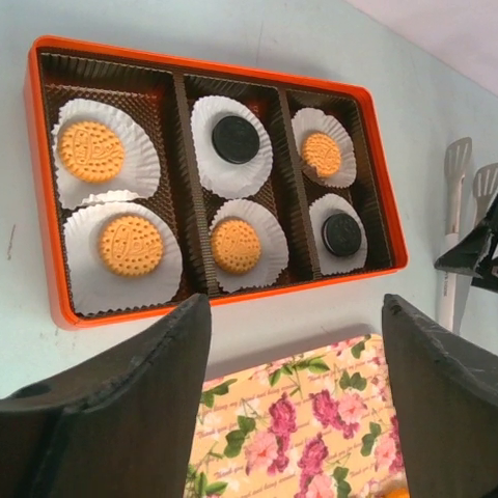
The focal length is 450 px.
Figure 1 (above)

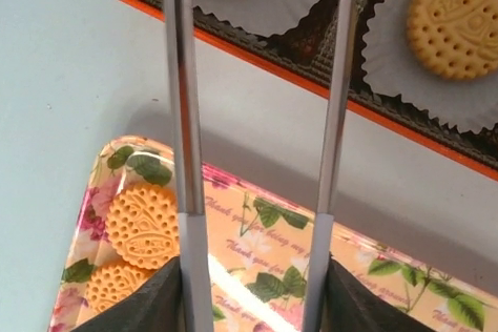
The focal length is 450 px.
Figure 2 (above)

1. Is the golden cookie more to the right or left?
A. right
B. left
A
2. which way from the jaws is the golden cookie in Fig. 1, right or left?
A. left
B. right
A
